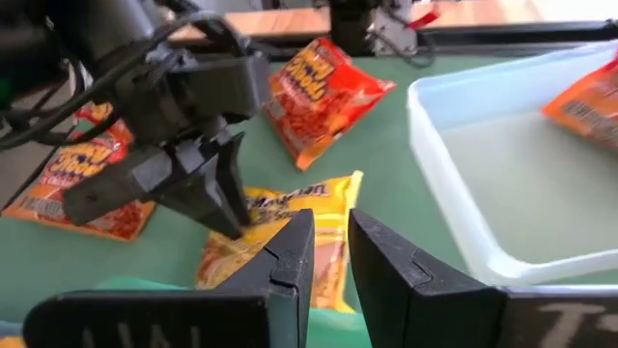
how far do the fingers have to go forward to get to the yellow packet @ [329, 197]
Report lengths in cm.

About 14 centimeters.

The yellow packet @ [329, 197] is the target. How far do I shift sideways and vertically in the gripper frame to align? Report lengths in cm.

It's 1 centimeter right and 5 centimeters down.

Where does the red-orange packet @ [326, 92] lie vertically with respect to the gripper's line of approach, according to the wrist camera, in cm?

Offset is 2 centimeters up.

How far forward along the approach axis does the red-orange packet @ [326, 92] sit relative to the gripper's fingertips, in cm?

25 centimeters more.

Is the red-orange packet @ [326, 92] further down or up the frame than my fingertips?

In the frame, the red-orange packet @ [326, 92] appears further up.

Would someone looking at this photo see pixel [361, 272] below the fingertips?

Yes.

